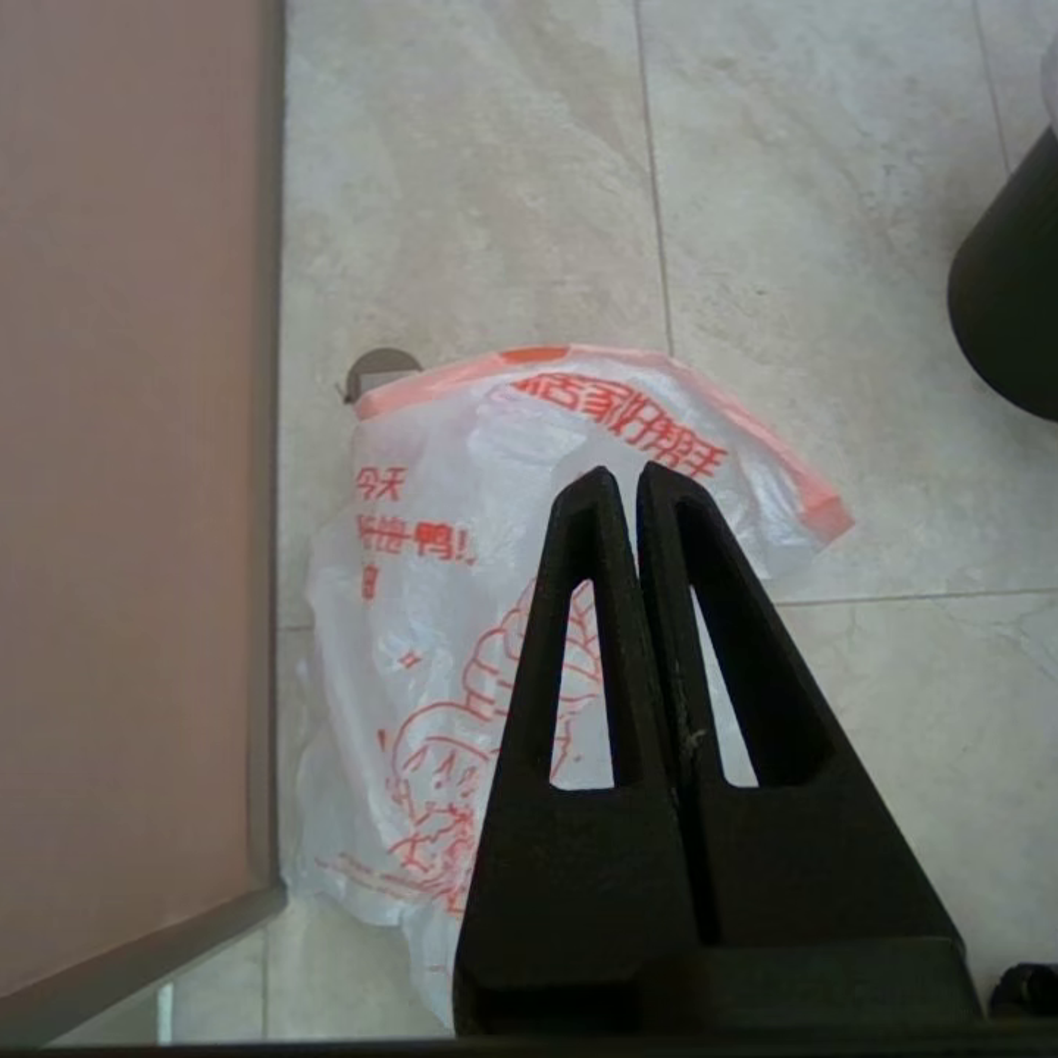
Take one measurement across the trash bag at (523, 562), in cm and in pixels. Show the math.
Actual span: about 39.5 cm
Opposite edges: (288, 857), (682, 365)
Span in the image = sqrt((682 - 288)^2 + (857 - 365)^2) = 630 px
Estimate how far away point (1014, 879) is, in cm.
66.1
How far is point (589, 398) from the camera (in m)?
0.527
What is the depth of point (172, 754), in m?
0.477
